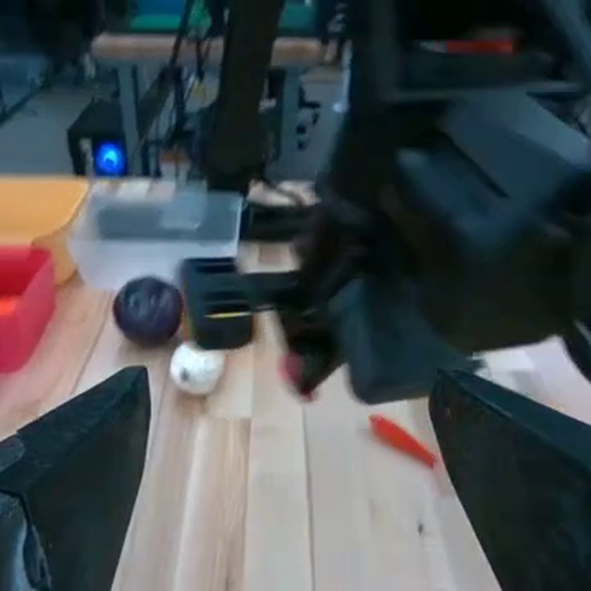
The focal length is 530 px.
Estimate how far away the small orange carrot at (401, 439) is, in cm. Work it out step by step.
Real span ≈ 5.9 cm
Edge pixels: (369, 418), (435, 462)
Apparent span = √((435 − 369)² + (462 − 418)²) = 79 px
Depth = focal length × real span ÷ apparent span = 530 × 5.9 ÷ 79 = 39.6 cm
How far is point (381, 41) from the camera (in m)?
0.183
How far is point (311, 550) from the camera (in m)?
0.353
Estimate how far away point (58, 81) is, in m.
4.118
